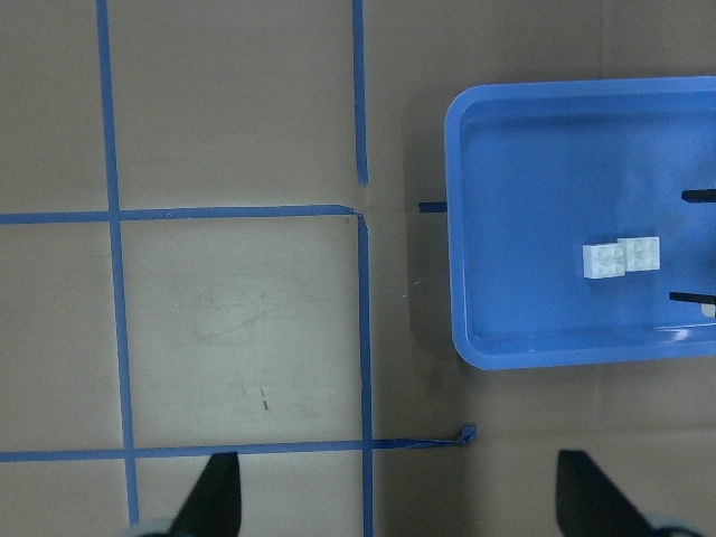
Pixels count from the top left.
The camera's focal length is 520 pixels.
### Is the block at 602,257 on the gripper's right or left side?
Confirmed: right.

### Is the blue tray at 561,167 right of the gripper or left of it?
Right for the blue tray.

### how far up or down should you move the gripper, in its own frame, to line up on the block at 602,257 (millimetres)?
Move the gripper 31 millimeters up.

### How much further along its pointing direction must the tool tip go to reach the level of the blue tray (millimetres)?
Roughly 368 millimeters.

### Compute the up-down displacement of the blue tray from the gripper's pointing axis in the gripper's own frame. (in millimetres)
Target offset 119 millimeters up.

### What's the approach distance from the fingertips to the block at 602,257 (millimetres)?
Looks like 347 millimeters.

